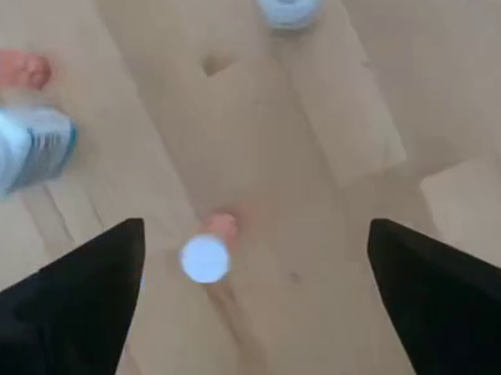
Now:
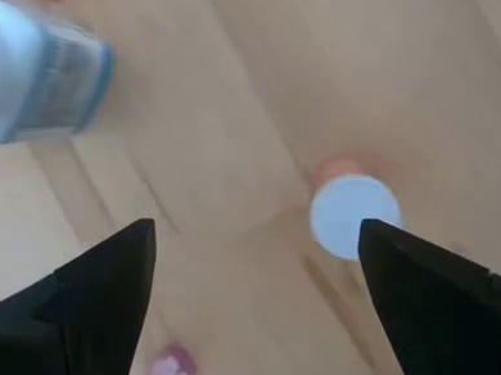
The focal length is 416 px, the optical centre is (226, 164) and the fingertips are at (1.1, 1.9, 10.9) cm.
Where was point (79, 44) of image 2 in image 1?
[53, 132]
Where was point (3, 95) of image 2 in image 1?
[6, 174]
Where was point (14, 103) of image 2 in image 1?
[13, 177]
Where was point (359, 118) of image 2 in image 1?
[233, 185]
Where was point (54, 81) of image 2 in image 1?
[37, 158]
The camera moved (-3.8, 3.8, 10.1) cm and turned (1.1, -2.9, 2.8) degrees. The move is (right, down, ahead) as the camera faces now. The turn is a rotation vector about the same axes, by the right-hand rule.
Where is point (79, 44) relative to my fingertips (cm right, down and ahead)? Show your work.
In image 1: (53, 132)
Lens distortion: small
Corrected for the turn = (53, 132) rotated by (-1.1, 2.9, -2.8) degrees = (76, 148)
Disparity in y = 148 − 44 = 104 px
Pixels from centre = 148 − 164 = -16 px
Depth = (focal length × move down − pixels from centre × move ahead) ÷ disparity = (416 × 3.8 − (-16) × 10.1) ÷ 104 = (1580.8 − (-161.6)) ÷ 104 = 1742.4 ÷ 104 = 16.8 cm
Right of the camera = (x − centre x) × depth ÷ focal length = (79 − 226) × 16.8 ÷ 416 = -5.9 cm
Down from the camera = (y − centre y) × depth ÷ focal length = (44 − 164) × 16.8 ÷ 416 = -4.8 cm
From the fingertips = (right, down, depth) − fingertips = (-5.9, -4.8, 16.8) − (1.1, 1.9, 10.9) = (-7.0, -6.7, 5.9) cm
Between the fingers? no
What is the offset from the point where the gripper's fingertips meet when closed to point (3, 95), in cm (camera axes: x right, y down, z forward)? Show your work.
In image 1: (6, 174)
Lens distortion: small
Corrected for the turn = (6, 174) rotated by (-1.1, 2.9, -2.8) degrees = (33, 192)
Disparity in y = 192 − 95 = 97 px
Pixels from centre = 192 − 164 = 28 px
Depth = (focal length × move down − pixels from centre × move ahead) ÷ disparity = (416 × 3.8 − 28 × 10.1) ÷ 97 = (1580.8 − 282.8) ÷ 97 = 1298 ÷ 97 = 13.4 cm
Right of the camera = (x − centre x) × depth ÷ focal length = (3 − 226) × 13.4 ÷ 416 = -7.2 cm
Down from the camera = (y − centre y) × depth ÷ focal length = (95 − 164) × 13.4 ÷ 416 = -2.2 cm
From the fingertips = (right, down, depth) − fingertips = (-7.2, -2.2, 13.4) − (1.1, 1.9, 10.9) = (-8.3, -4.1, 2.5) cm
Between the fingers? no
